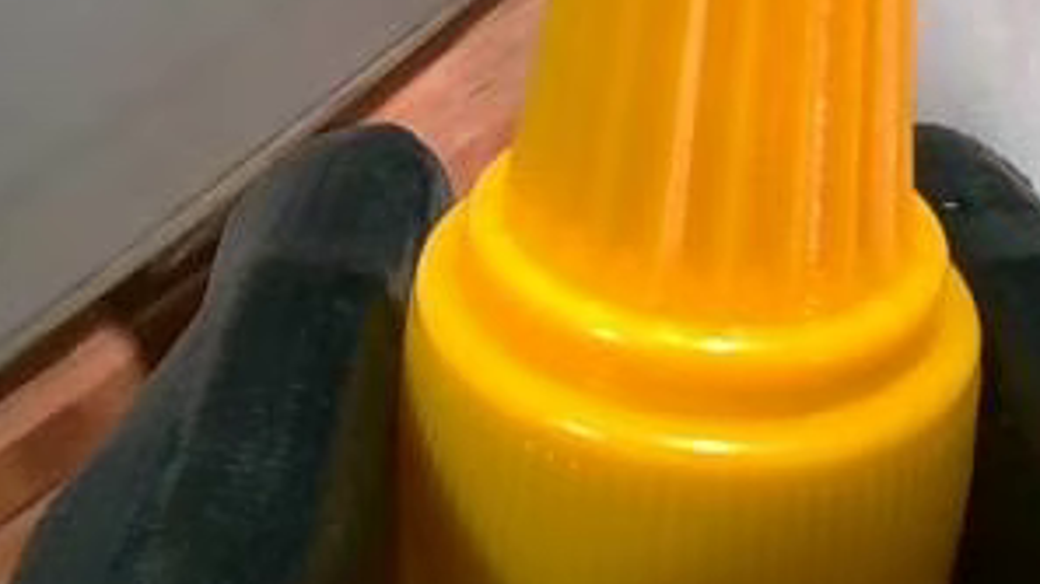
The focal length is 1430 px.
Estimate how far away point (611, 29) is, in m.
0.063
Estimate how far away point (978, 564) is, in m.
0.071
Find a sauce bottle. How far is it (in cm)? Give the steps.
Pixel: (695, 309)
Edges: (411, 314), (974, 330)
Apparent span = sqrt((974 - 411)**2 + (330 - 314)**2) = 563 px
True span ~ 2.7 cm
Distance = focal length * true span / apparent span = 1430 * 2.7 / 563 = 6.9 cm
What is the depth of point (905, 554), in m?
0.067
